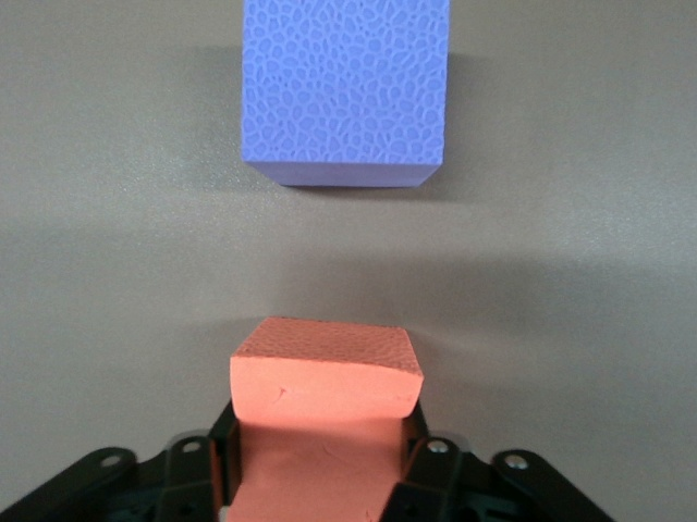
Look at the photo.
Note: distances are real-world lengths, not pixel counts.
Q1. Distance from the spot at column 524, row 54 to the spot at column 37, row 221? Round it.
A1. Estimated: 22 cm.

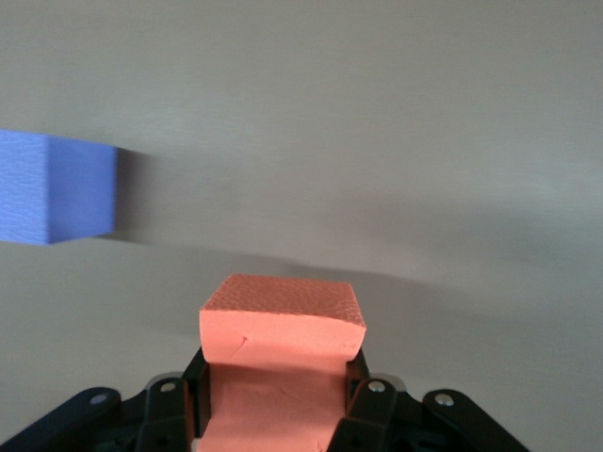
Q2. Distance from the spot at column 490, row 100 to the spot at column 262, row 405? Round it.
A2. Estimated: 21 cm.

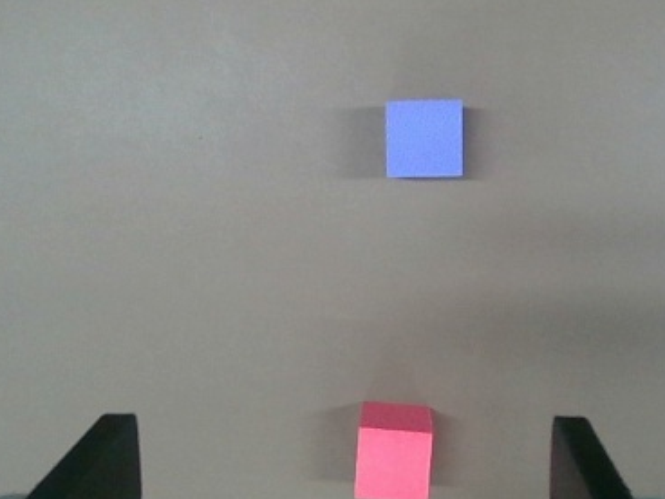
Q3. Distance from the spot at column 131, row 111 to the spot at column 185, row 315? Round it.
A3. Estimated: 19 cm.

